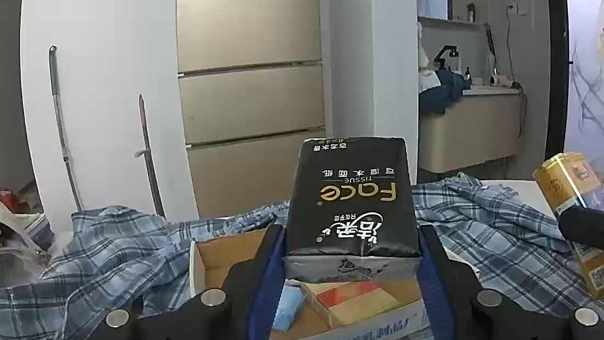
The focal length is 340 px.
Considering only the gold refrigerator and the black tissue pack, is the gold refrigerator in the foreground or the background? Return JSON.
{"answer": "the background"}
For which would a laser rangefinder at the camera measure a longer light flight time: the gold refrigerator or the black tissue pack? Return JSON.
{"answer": "the gold refrigerator"}
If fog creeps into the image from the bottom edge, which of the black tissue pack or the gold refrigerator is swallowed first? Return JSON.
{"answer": "the black tissue pack"}
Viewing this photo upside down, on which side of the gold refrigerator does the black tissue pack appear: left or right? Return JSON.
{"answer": "left"}
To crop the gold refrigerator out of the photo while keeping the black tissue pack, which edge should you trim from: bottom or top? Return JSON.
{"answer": "top"}
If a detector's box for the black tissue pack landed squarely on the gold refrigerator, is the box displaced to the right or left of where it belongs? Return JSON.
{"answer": "left"}
